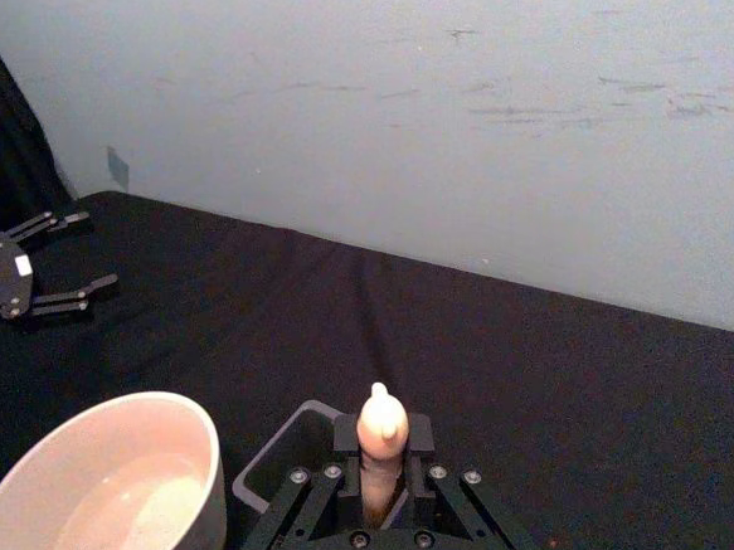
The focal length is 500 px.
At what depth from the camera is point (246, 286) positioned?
1.733ft

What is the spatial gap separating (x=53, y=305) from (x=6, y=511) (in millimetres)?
136

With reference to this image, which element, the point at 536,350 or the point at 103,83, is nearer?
the point at 536,350

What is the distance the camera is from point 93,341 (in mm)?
493

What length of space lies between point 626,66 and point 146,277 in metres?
0.522

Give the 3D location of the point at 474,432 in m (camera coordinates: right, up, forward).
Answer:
(0.074, -0.108, 0.342)

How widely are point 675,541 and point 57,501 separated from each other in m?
0.357

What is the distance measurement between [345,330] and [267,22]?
0.299 meters

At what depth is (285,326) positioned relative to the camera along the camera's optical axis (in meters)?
0.462

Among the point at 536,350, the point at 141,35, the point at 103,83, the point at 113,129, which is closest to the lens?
the point at 536,350

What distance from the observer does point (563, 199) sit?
0.402 m

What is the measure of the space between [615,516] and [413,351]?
0.594 feet

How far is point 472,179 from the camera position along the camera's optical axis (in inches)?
17.24

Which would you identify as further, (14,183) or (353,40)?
(14,183)

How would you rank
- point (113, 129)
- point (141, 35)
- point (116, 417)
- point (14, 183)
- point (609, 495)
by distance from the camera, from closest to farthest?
point (609, 495) < point (116, 417) < point (141, 35) < point (113, 129) < point (14, 183)

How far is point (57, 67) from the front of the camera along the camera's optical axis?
71.4cm

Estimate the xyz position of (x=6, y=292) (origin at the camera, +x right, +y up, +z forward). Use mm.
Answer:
(-253, -12, 340)

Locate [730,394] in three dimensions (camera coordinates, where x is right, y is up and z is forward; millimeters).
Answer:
(243, -80, 333)

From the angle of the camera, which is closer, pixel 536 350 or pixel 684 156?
pixel 684 156

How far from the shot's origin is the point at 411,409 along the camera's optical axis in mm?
365

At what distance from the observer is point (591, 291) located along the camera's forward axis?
43.6 cm

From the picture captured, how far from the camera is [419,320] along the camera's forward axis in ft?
1.451

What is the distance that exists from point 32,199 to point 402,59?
79.5 cm
